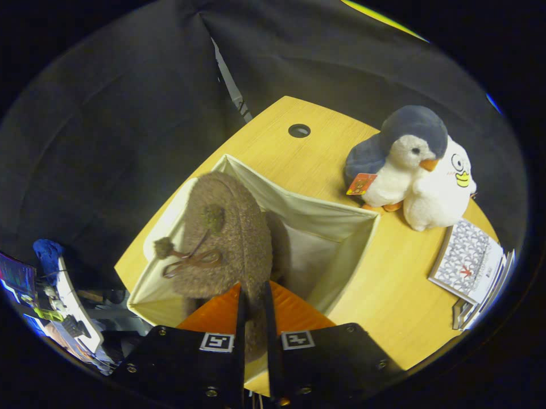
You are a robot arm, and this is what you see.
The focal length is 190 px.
Question: Give me the range from the camera to the grey-and-white penguin located at (x=404, y=156).
Options: 69 centimetres | 37 centimetres | 20 centimetres | 11 centimetres
Answer: 20 centimetres

Question: checking depth order, the wooden table located at (x=396, y=295) or the storage box located at (x=333, y=218) nearer the camera?
Options: the storage box | the wooden table
Answer: the storage box

Question: what depth is pixel (x=146, y=301) at
Options: 105 centimetres | 18 centimetres | 32 centimetres | 58 centimetres
Answer: 18 centimetres

Question: Has pixel (x=277, y=292) got more than 20 centimetres of space between it and the camera?
Options: No | Yes
Answer: No

Question: What distance is pixel (x=210, y=127) from the camera at?
Options: 174 centimetres | 117 centimetres | 78 centimetres
Answer: 78 centimetres

